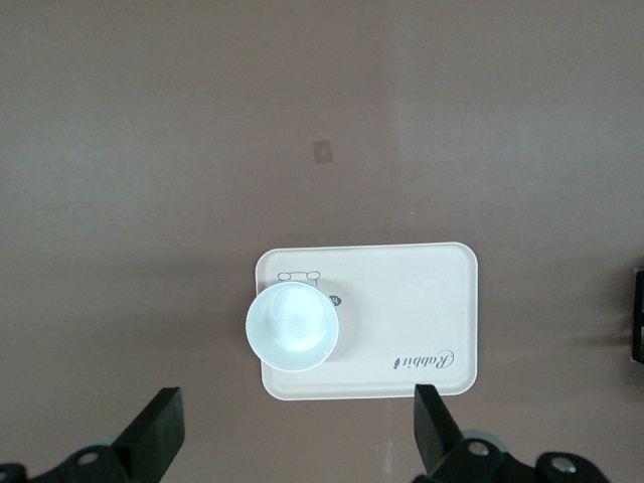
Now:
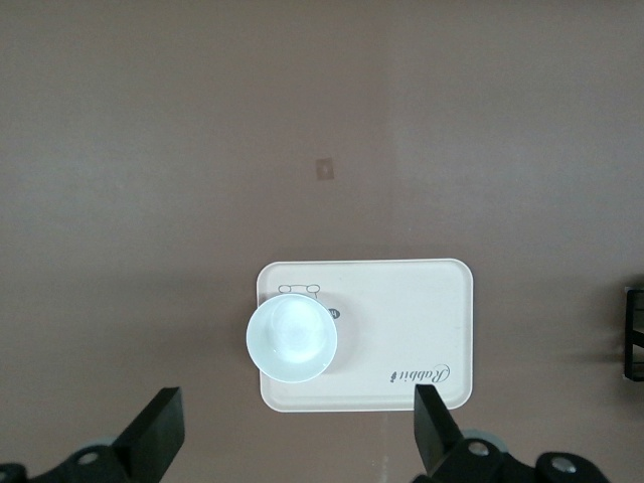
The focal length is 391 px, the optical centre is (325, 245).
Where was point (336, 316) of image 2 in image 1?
[337, 303]
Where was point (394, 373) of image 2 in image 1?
[398, 360]
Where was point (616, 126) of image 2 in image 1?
[628, 100]
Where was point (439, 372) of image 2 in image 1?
[443, 358]
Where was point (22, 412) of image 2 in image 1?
[23, 404]
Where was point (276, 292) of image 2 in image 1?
[275, 279]
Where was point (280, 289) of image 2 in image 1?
[279, 276]
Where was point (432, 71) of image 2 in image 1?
[434, 46]
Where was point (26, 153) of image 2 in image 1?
[13, 141]
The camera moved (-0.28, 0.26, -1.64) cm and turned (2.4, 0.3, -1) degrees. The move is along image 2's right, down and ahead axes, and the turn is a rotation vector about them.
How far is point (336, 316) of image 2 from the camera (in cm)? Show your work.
Same point in image 1: (337, 303)
Lens distortion: small
With the camera's turn undone = (337, 303) rotated by (-2.4, -0.3, 1) degrees = (334, 320)
Shift in y = 320 - 316 = 4 px, too small to triangulate
Depth by eye: about 56.4 cm
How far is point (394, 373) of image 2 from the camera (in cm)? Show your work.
Same point in image 1: (398, 360)
Lens distortion: small
With the camera's turn undone = (398, 360) rotated by (-2.4, -0.3, 1) degrees = (395, 379)
Shift in y = 379 - 373 = 6 px, too small to triangulate
Depth by eye: about 56.6 cm
